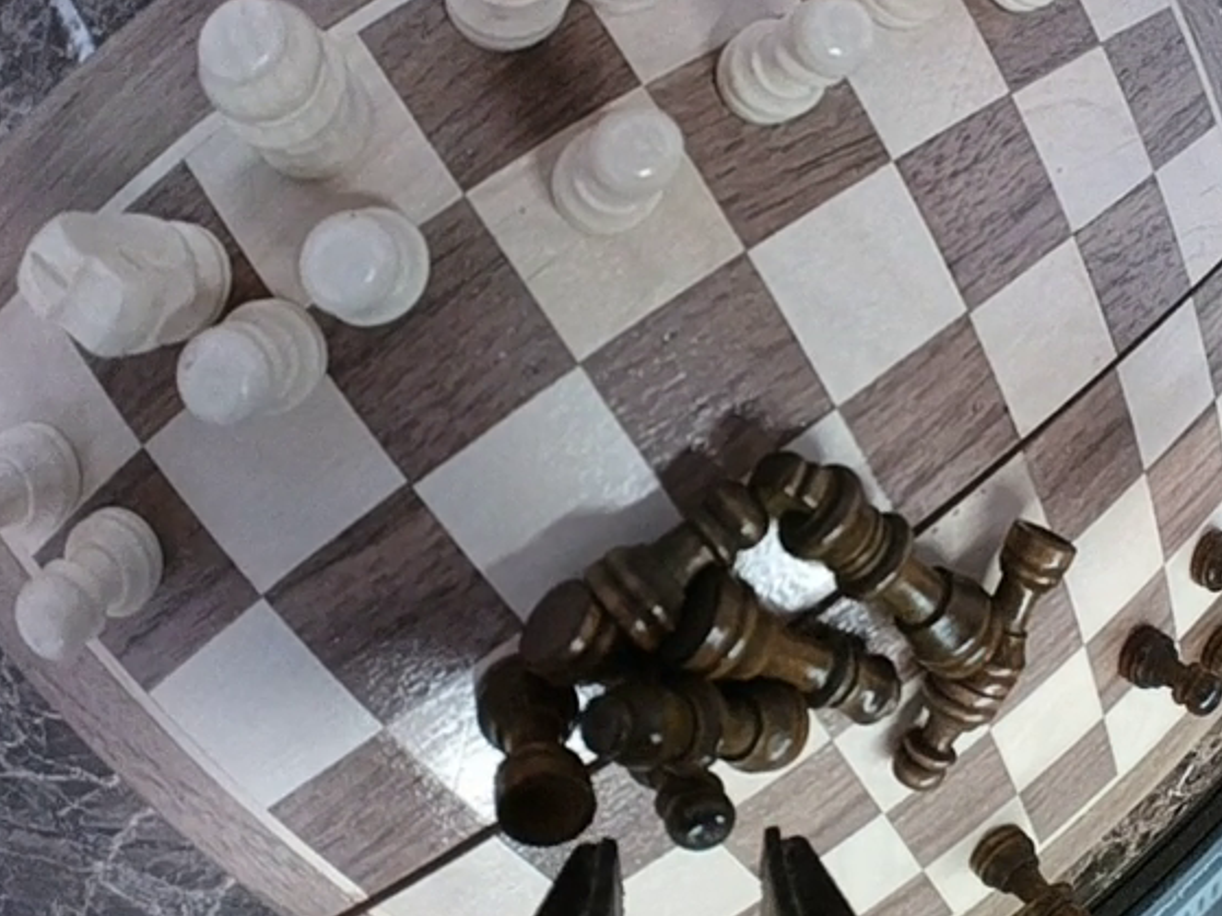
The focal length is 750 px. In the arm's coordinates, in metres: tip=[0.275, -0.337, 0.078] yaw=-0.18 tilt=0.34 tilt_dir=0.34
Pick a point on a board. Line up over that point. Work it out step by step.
Board: pixel (991, 285)
Where the gripper would land: (670, 823)
Offset right in the image ≈ 0.068 m
Offset up in the image ≈ 0.076 m
Image right, in the arm's axes = (cos(yaw), sin(yaw)) = (cos(-0.18), sin(-0.18)) = (0.984, -0.179)
Image up, in the arm's axes = (-sin(yaw), cos(yaw)) = (0.179, 0.984)
Move = offset right × image right + offset up × image up = 0.068 × (0.984, -0.179) + 0.076 × (0.179, 0.984) = (0.081, 0.063) m
Target = tip + move = (0.275, -0.337) + (0.081, 0.063) = (0.356, -0.274) m
Length of the move = √(0.081² + 0.063²) = 0.103 m
Already lined up (within 0.02 m)? 0.103 ≥ 0.02, so no
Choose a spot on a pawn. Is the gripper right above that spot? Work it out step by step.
Pawn: pixel (777, 66)
Where the gripper would land: (670, 823)
Offset right in the image ≈ 0.019 m
Offset up in the image ≈ 0.105 m
Image right, in the arm's axes = (cos(yaw), sin(yaw)) = (cos(-0.18), sin(-0.18)) = (0.984, -0.179)
Image up, in the arm's axes = (-sin(yaw), cos(yaw)) = (0.179, 0.984)
Move = offset right × image right + offset up × image up = 0.019 × (0.984, -0.179) + 0.105 × (0.179, 0.984) = (0.037, 0.100) m
Target = tip + move = (0.275, -0.337) + (0.037, 0.100) = (0.312, -0.237) m
Length of the move = √(0.037² + 0.100²) = 0.107 m
Lined up (within 0.02 m)? 0.107 ≥ 0.02, so no
